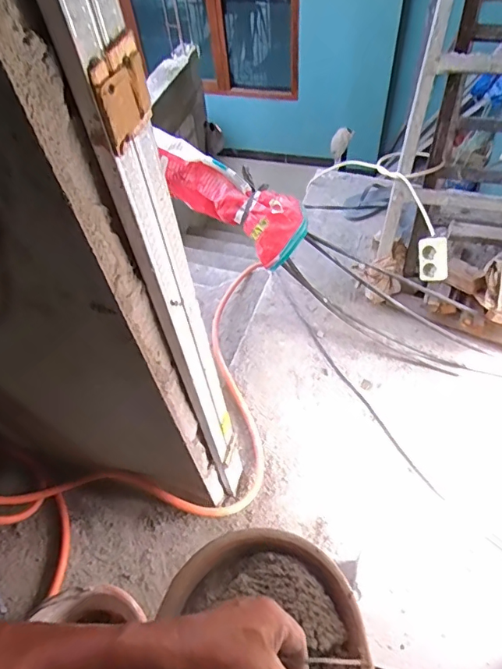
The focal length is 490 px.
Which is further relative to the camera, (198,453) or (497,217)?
(497,217)

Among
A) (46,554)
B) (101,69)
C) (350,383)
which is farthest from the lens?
(350,383)

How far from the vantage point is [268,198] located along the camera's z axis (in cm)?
128.8

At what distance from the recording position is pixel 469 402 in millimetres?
1364

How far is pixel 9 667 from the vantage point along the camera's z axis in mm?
317

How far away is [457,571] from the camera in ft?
3.65

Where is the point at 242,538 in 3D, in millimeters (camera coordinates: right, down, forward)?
(-11, 256, 614)

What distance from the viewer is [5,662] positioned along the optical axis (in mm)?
318

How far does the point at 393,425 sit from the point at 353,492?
8.72 inches

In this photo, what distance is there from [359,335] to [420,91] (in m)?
0.69

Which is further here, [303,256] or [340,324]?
[303,256]

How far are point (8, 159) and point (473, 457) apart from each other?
4.183 feet

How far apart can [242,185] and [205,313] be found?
0.69m

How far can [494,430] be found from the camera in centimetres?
132.6

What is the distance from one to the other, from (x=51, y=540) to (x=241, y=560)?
2.598ft

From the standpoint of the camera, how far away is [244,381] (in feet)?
4.65

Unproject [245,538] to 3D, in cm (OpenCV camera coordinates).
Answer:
(-0.6, 25.7, 61.5)

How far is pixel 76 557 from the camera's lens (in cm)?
118.4

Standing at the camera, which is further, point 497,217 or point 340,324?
point 497,217

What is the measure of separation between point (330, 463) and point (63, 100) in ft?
3.61

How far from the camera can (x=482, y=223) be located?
5.521 feet

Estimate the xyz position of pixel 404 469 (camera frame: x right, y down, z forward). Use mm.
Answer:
(399, 352, 1270)

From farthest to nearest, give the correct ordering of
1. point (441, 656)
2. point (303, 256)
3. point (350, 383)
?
point (303, 256) → point (350, 383) → point (441, 656)
